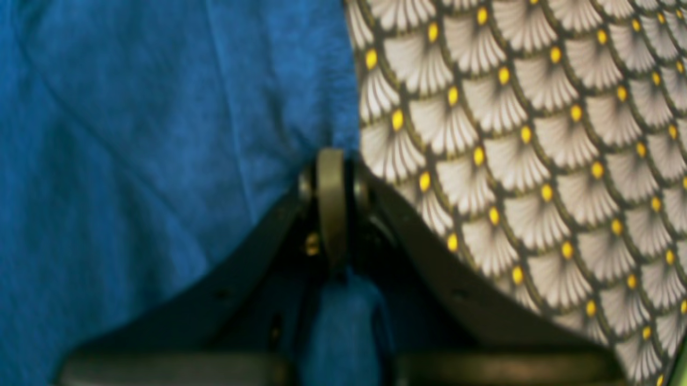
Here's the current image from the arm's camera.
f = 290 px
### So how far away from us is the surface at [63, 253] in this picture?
About 99 mm.

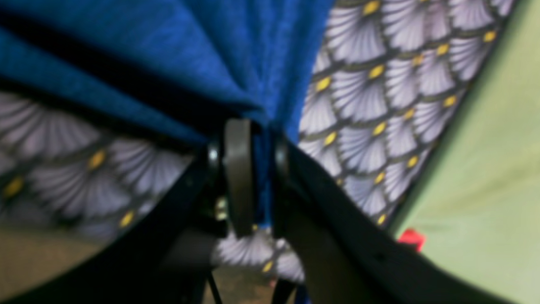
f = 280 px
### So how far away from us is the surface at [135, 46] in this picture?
About 90 mm.

